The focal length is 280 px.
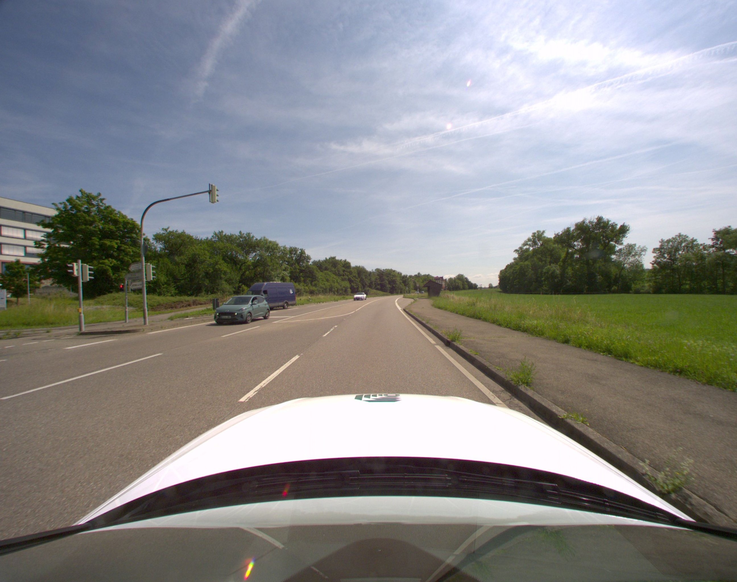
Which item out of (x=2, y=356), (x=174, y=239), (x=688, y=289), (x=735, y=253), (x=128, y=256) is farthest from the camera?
(x=688, y=289)

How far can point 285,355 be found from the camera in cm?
674

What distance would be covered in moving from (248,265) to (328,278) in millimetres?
28127

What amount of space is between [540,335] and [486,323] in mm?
2896

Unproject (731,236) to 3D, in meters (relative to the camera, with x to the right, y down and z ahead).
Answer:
(75.00, -10.92, 57.86)

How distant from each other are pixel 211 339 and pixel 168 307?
2583cm

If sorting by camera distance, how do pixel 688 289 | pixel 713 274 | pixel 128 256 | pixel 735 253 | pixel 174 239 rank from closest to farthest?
1. pixel 128 256
2. pixel 174 239
3. pixel 735 253
4. pixel 713 274
5. pixel 688 289

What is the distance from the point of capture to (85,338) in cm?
1105

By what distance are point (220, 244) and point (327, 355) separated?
151ft

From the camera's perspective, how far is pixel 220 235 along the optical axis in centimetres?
4808

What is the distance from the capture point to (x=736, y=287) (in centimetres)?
6186

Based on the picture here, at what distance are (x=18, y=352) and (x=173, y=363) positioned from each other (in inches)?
261

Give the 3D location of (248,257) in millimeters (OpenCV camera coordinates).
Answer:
(-21276, -5410, 46777)

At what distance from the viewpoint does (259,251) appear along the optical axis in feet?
164

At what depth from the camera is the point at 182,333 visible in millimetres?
11245

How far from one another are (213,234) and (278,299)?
29.8 meters

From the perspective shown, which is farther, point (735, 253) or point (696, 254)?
point (696, 254)

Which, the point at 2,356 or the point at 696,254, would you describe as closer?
the point at 2,356

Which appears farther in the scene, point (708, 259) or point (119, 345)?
point (708, 259)

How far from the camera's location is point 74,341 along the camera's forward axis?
10.2 m

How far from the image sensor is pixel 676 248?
7442cm

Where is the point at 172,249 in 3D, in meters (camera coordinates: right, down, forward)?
(-27.58, -5.38, 37.80)

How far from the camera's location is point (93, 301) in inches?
1146
